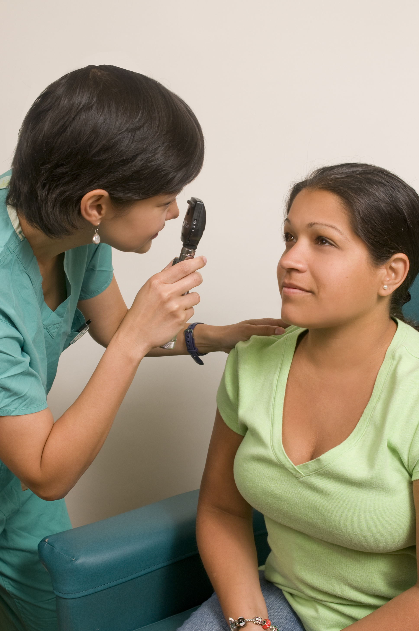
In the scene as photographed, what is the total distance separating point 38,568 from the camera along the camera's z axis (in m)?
1.27

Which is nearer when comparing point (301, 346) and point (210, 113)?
point (301, 346)

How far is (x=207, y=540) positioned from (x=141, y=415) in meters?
0.79

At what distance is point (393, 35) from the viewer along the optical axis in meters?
1.51

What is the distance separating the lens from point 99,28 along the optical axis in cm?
166

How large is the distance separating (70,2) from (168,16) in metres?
0.30

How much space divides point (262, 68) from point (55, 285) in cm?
90

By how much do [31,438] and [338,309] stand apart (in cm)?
56

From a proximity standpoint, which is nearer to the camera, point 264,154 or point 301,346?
point 301,346

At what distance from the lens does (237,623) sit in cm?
97

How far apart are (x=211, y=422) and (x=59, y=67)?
120cm

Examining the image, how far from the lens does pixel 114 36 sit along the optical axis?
5.43ft

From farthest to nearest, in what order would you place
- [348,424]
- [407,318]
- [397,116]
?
[397,116]
[407,318]
[348,424]

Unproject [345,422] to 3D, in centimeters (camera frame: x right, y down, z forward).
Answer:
(24, 19, 97)

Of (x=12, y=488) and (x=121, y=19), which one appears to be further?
(x=121, y=19)

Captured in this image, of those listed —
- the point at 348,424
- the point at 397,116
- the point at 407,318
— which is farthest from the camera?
the point at 397,116

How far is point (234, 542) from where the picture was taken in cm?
110

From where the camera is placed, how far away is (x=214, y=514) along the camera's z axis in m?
1.14

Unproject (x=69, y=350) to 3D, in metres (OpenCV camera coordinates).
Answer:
(-0.46, 0.12, 1.84)

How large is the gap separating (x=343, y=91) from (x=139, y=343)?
3.31 feet

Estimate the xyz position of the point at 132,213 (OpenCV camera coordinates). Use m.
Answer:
(-0.14, -0.18, 0.98)

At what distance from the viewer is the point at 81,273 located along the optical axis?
4.08 ft

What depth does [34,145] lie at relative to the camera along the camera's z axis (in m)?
0.94
